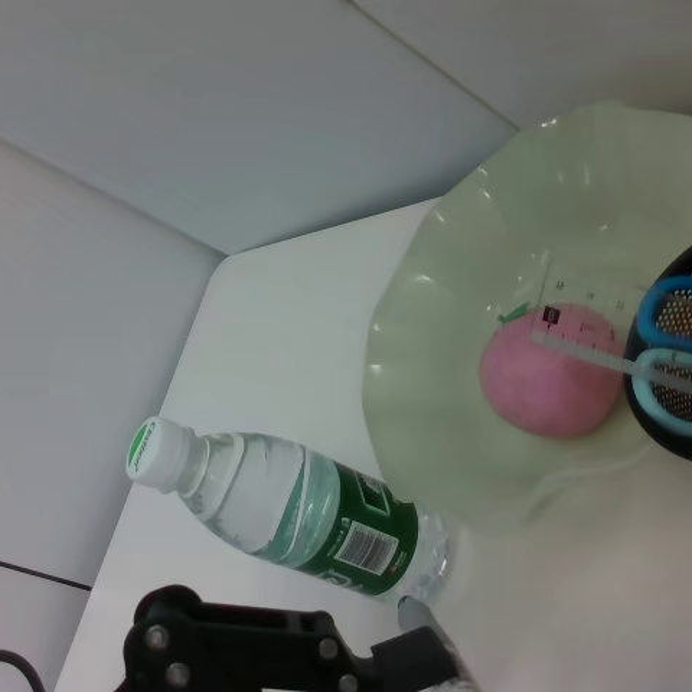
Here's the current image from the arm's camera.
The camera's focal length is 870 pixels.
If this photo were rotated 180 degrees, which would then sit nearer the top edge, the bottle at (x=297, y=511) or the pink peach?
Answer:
the bottle
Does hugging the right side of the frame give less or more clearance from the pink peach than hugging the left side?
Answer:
less
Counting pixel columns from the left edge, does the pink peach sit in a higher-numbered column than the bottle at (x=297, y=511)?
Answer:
yes
